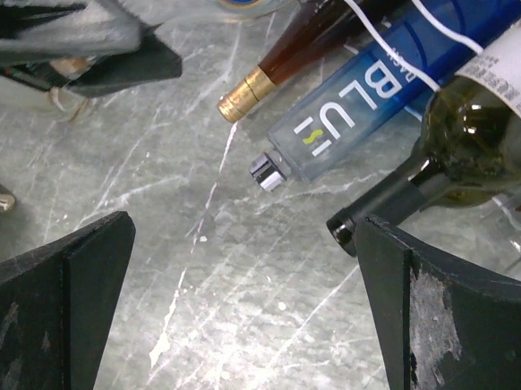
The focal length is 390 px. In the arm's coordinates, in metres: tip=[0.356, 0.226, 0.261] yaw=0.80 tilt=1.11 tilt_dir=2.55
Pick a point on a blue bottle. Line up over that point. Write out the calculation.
Blue bottle: at (326, 125)
Going straight down, the gripper lands at: (340, 242)
Offset right in the image: about 0.004 m
Offset up in the image: about 0.095 m
Image right, in the arm's axes = (cos(yaw), sin(yaw)) = (cos(0.80), sin(0.80)) = (0.697, 0.717)
Image up, in the arm's axes = (-sin(yaw), cos(yaw)) = (-0.717, 0.697)
Move = offset right * image right + offset up * image up = 0.004 * (0.697, 0.717) + 0.095 * (-0.717, 0.697) = (-0.065, 0.069) m
Target = tip + move = (0.356, 0.226) + (-0.065, 0.069) = (0.291, 0.295) m
Distance to move = sqrt((-0.065)^2 + 0.069^2) = 0.095 m
Lined up before moving (within 0.02 m)? 0.095 >= 0.02, so no
